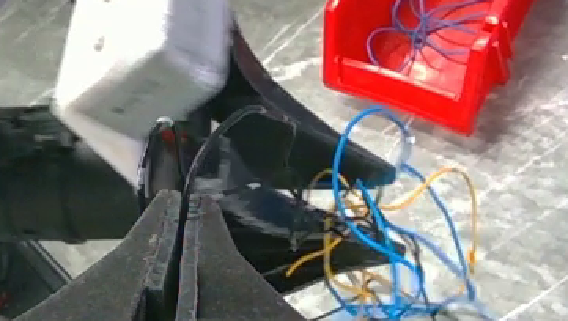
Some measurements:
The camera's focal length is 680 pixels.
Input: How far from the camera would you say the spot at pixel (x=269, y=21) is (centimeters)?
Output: 61.4 centimeters
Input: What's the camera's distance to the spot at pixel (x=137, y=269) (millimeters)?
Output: 96 millimeters
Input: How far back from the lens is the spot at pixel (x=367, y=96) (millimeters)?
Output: 520 millimeters
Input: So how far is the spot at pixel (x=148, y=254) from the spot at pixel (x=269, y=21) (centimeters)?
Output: 53.1 centimeters
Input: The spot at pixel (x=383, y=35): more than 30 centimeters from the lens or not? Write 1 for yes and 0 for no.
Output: 1
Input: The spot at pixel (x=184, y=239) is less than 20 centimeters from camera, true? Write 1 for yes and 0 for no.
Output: 1
